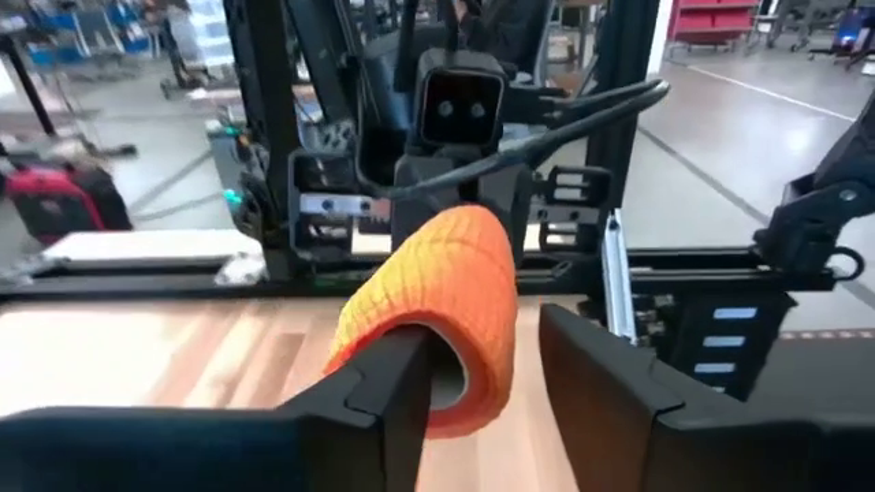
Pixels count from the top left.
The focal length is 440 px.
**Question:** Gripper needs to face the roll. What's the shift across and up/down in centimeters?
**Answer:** 1.0 cm to the left / 1.3 cm up

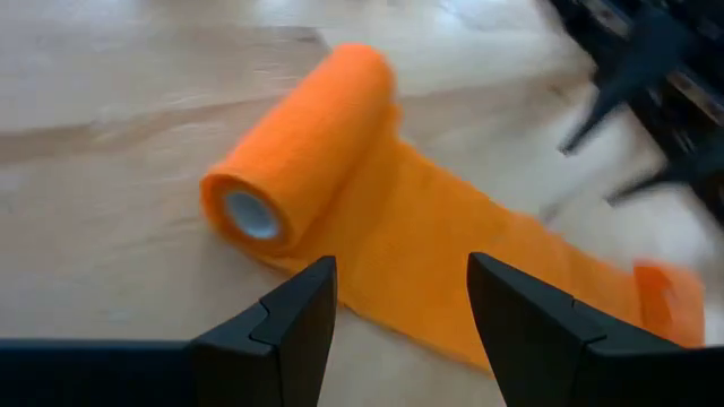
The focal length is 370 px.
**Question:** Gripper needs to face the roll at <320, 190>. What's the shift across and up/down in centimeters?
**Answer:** 2.5 cm to the left / 1.7 cm up

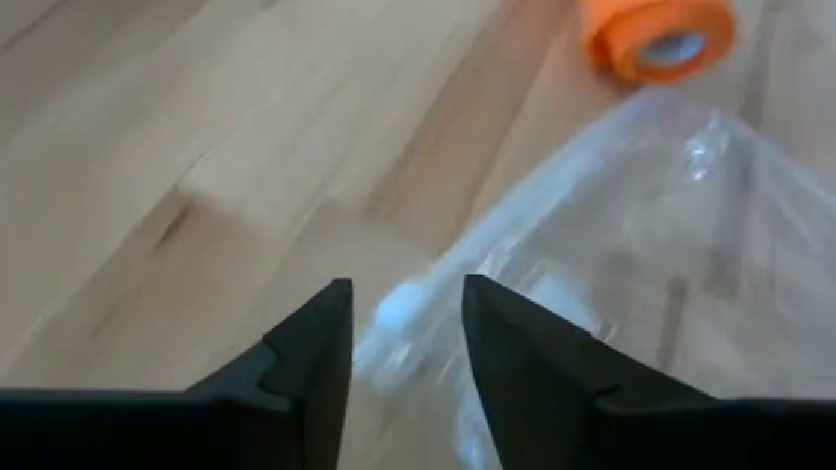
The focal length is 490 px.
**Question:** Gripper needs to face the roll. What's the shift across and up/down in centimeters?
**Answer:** 9.3 cm to the right / 6.8 cm up

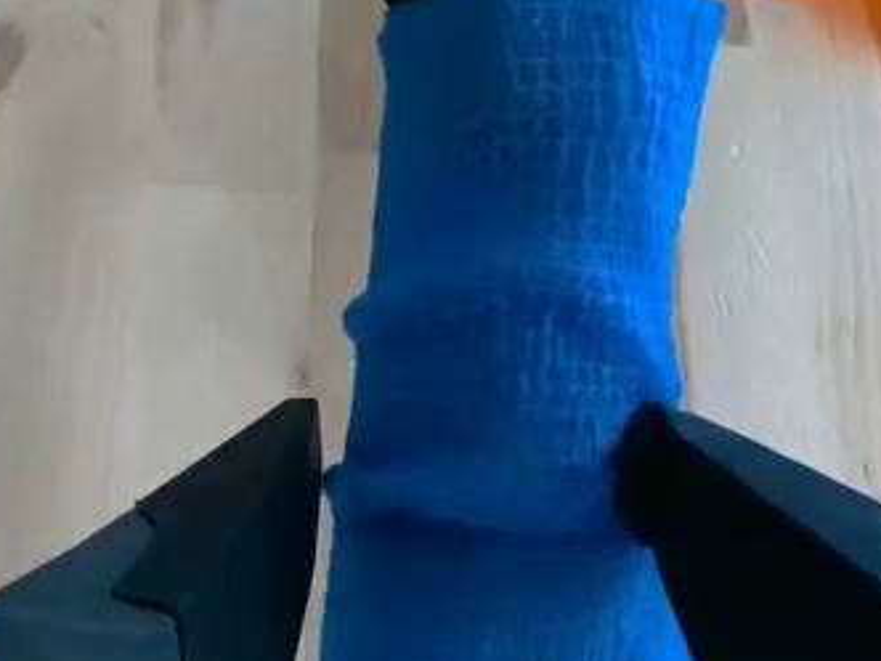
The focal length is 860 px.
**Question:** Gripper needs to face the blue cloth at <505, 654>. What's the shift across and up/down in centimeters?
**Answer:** 0.0 cm to the right / 1.3 cm down

